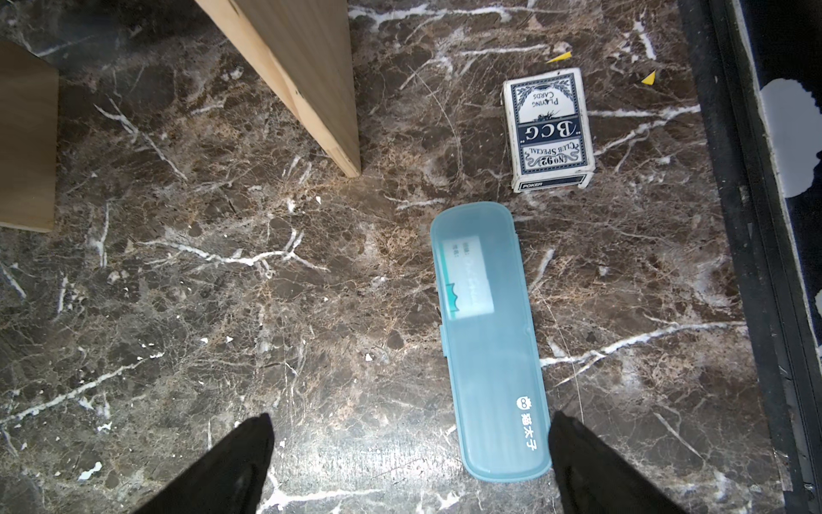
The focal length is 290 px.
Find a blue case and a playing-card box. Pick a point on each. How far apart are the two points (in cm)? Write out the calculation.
Blue case: pixel (486, 329), depth: about 24.7 cm
Playing-card box: pixel (546, 113), depth: about 25.5 cm
Offset in the image plane: about 18.5 cm
Depth offset = 25.5 - 24.7 = 0.8 cm
Straight-line distance = sqrt(offset in the image plane^2 + depth offset^2) = sqrt(18.5^2 + 0.8^2) = 18.5 cm
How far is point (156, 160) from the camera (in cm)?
33.7
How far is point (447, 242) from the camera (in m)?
0.259
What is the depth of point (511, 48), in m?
0.286
